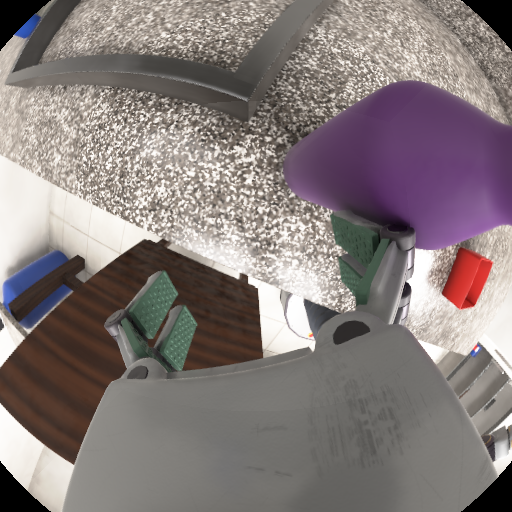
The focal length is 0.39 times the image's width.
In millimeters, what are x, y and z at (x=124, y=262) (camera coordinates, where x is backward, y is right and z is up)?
(-492, -386, -19)

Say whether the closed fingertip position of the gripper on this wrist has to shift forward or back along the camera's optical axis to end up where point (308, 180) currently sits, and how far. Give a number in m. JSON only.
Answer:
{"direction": "forward", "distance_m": 0.023}

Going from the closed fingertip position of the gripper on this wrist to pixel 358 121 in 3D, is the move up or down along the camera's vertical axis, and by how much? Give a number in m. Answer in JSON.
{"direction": "up", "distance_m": 0.072}

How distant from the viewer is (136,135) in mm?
224

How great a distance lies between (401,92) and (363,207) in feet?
0.191

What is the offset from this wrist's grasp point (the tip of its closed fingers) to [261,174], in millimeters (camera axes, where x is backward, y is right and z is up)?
(-130, 8, 127)

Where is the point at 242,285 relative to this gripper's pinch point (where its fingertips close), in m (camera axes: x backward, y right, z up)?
(-0.590, -0.049, -0.095)

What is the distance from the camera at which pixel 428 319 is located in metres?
0.393

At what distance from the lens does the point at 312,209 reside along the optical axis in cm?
27.9

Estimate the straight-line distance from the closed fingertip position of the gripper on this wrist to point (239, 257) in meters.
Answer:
0.178

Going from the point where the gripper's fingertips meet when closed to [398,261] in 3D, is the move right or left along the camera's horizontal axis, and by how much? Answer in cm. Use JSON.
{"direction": "right", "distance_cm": 5.0}

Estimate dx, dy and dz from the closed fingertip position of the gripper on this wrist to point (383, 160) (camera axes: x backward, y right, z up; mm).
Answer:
(72, 47, 49)

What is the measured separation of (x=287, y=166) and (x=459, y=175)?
202 millimetres

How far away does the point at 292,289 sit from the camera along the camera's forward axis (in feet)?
1.079

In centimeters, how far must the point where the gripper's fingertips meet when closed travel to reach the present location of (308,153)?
10.2

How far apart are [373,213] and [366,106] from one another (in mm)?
50

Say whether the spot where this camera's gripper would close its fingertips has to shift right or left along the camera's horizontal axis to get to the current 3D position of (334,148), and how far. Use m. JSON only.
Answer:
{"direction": "right", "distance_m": 0.043}

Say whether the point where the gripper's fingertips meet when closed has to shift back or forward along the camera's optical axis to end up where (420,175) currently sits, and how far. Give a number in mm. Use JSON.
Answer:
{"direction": "back", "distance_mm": 81}

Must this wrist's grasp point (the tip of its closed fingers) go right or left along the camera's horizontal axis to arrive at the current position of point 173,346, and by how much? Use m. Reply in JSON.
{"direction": "left", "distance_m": 0.049}

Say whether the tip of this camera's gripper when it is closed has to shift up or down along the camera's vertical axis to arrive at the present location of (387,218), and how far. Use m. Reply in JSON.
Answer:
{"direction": "up", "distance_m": 0.030}
